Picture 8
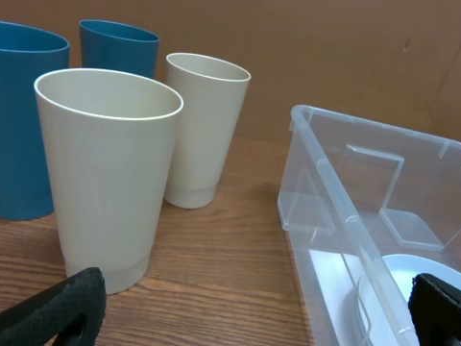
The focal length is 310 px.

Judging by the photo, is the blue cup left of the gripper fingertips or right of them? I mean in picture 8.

Left

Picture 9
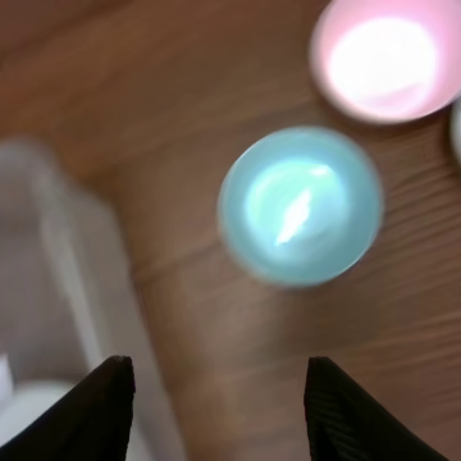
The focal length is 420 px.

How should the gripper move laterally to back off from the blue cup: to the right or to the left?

Left

